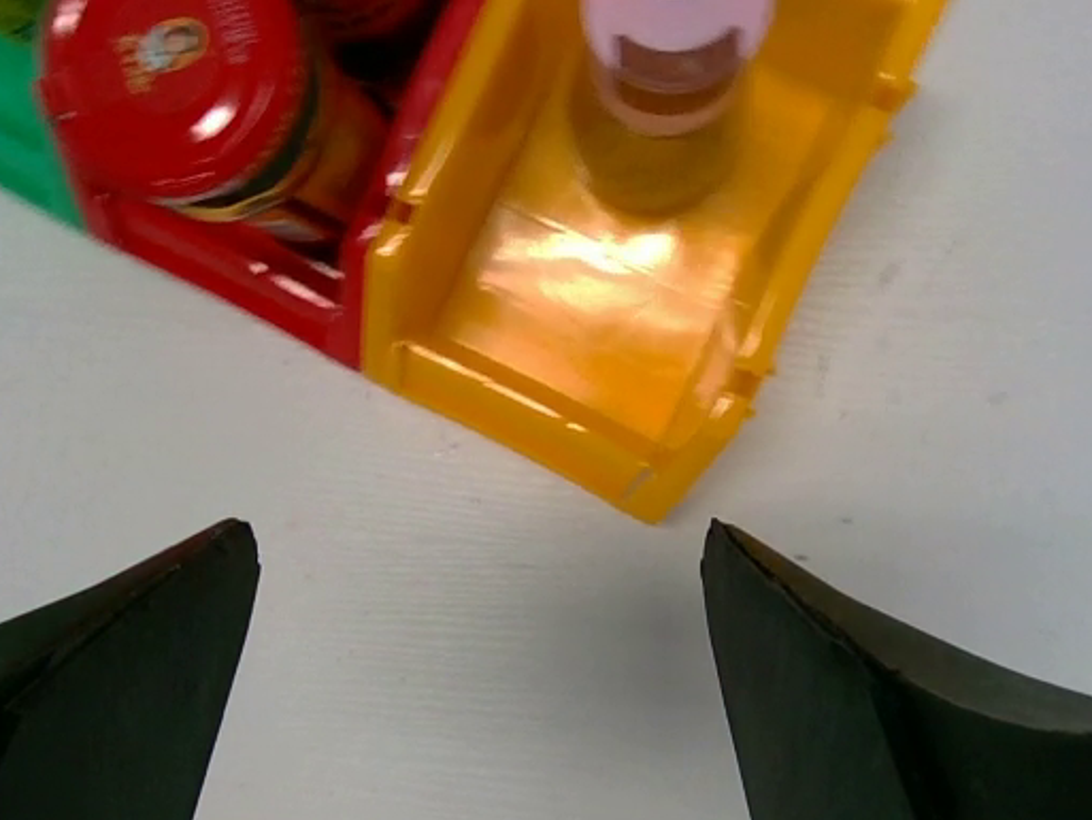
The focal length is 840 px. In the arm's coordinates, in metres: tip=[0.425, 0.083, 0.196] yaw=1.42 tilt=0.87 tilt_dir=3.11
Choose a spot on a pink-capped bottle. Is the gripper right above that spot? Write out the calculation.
Pink-capped bottle: at (675, 9)
Where the gripper would land: (558, 482)
Gap right in the image: about 0.036 m
Gap up in the image: about 0.124 m
Image right, in the arm's axes = (cos(yaw), sin(yaw)) = (cos(1.42), sin(1.42)) = (0.150, 0.989)
Image up, in the arm's axes = (-sin(yaw), cos(yaw)) = (-0.989, 0.150)
Move = gap right * image right + gap up * image up = 0.036 * (0.150, 0.989) + 0.124 * (-0.989, 0.150) = (-0.117, 0.054) m
New position = tip + move = (0.425, 0.083) + (-0.117, 0.054) = (0.308, 0.137) m
Distance to move = sqrt((-0.117)^2 + 0.054^2) = 0.129 m
Lined up (within 0.02 m)? 0.129 >= 0.02, so no
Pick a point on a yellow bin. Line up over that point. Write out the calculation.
Yellow bin: at (554, 424)
Where the gripper would land: (558, 482)
Gap right in the image: about 0.000 m
Gap up in the image: about 0.020 m
Image right, in the arm's axes = (cos(yaw), sin(yaw)) = (cos(1.42), sin(1.42)) = (0.150, 0.989)
Image up, in the arm's axes = (-sin(yaw), cos(yaw)) = (-0.989, 0.150)
Move = gap right * image right + gap up * image up = 0.000 * (0.150, 0.989) + 0.020 * (-0.989, 0.150) = (-0.020, 0.003) m
New position = tip + move = (0.425, 0.083) + (-0.020, 0.003) = (0.405, 0.086) m
Distance to move = sqrt((-0.020)^2 + 0.003^2) = 0.02022 m
Lined up before moving (within 0.02 m)? 0.02022 >= 0.02, so no
